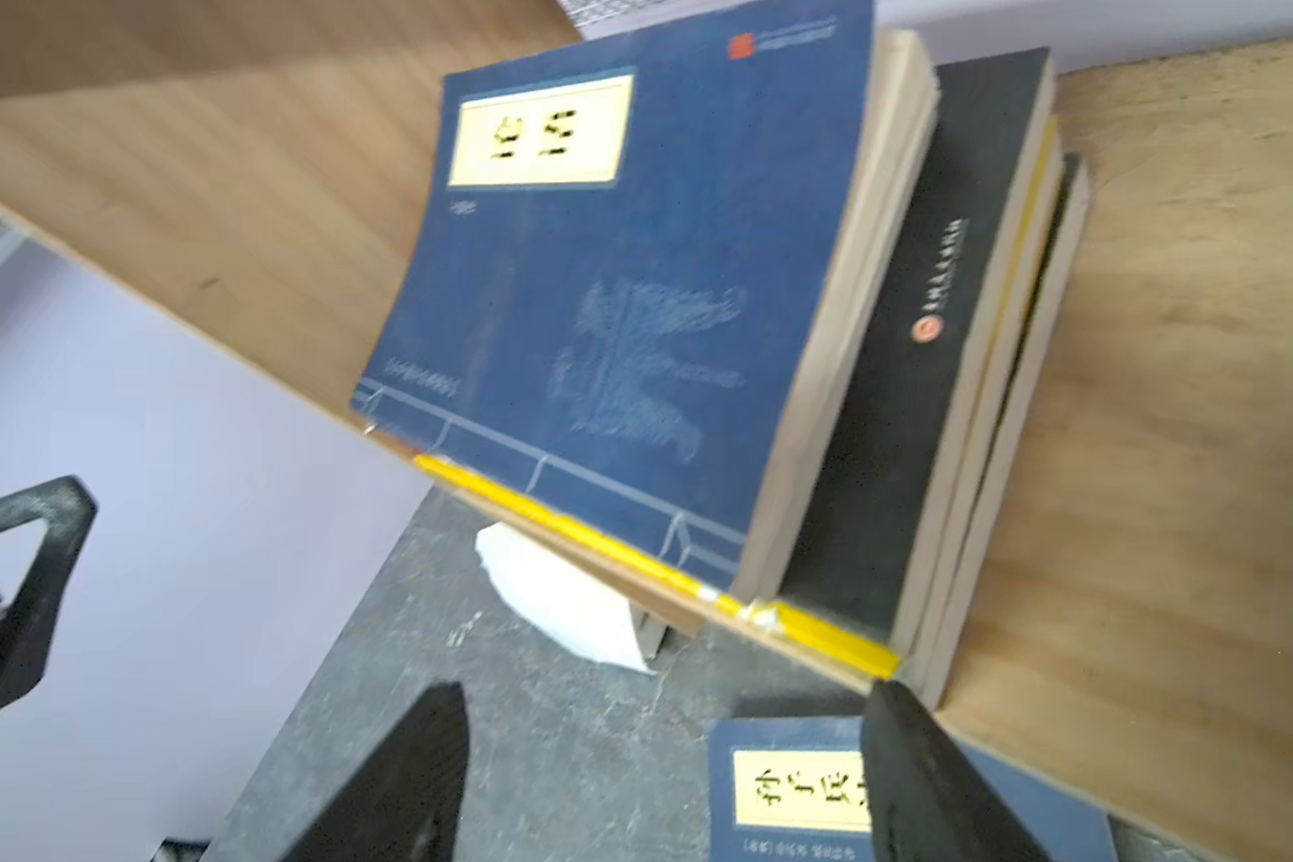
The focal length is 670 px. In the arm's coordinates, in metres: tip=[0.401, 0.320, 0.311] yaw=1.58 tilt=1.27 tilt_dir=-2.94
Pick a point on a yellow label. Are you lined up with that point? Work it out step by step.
Yellow label: pixel (543, 136)
Where the gripper would land if it went straight down: (866, 820)
Offset right in the picture ≈ -0.040 m
Offset up in the picture ≈ 0.172 m
Picture right, in the arm's axes = (cos(yaw), sin(yaw)) = (cos(1.58), sin(1.58)) = (-0.009, 1.000)
Picture up, in the arm's axes = (-sin(yaw), cos(yaw)) = (-1.000, -0.009)
Move = offset right · picture right + offset up · picture up = -0.040 · (-0.009, 1.000) + 0.172 · (-1.000, -0.009) = (-0.172, -0.042) m
New position = tip + move = (0.401, 0.320) + (-0.172, -0.042) = (0.229, 0.278) m
Length of the move = √((-0.172)² + (-0.042)²) = 0.177 m
Lined up (within 0.02 m)? 0.177 ≥ 0.02, so no
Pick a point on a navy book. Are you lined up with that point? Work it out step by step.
Navy book: pixel (589, 346)
Where the gripper would land if it went straight down: (866, 820)
Offset right in the picture ≈ -0.034 m
Offset up in the picture ≈ 0.099 m
Picture right, in the arm's axes = (cos(yaw), sin(yaw)) = (cos(1.58), sin(1.58)) = (-0.009, 1.000)
Picture up, in the arm's axes = (-sin(yaw), cos(yaw)) = (-1.000, -0.009)
Move = offset right · picture right + offset up · picture up = -0.034 · (-0.009, 1.000) + 0.099 · (-1.000, -0.009) = (-0.099, -0.035) m
New position = tip + move = (0.401, 0.320) + (-0.099, -0.035) = (0.302, 0.285) m
Length of the move = √((-0.099)² + (-0.035)²) = 0.105 m
Lined up (within 0.02 m)? 0.105 ≥ 0.02, so no
